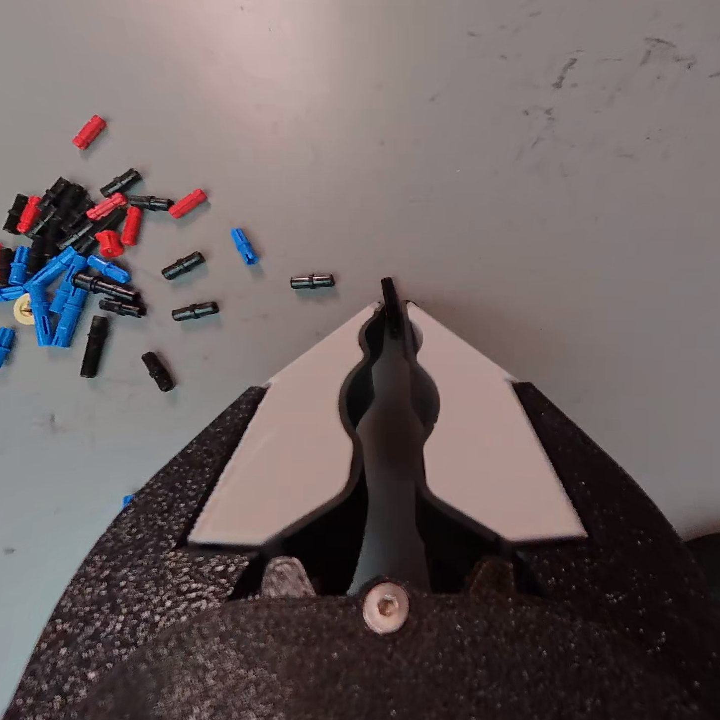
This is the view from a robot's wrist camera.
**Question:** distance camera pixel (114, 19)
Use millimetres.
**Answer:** It's 187mm away.

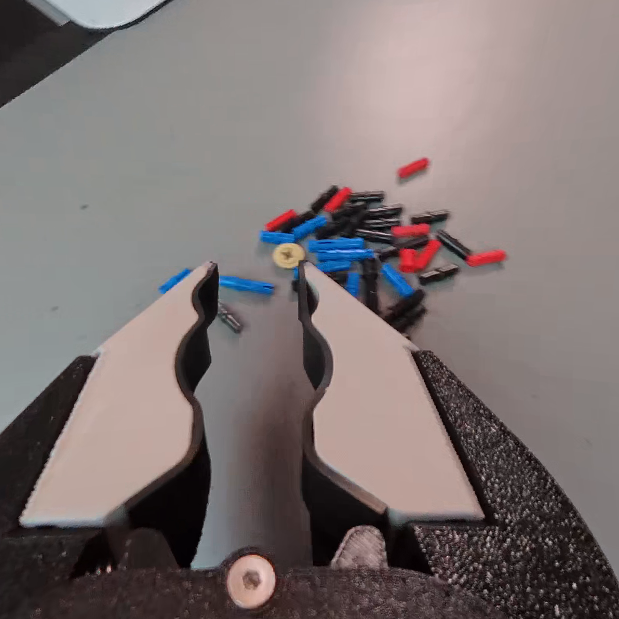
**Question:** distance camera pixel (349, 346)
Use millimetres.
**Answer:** It's 98mm away.

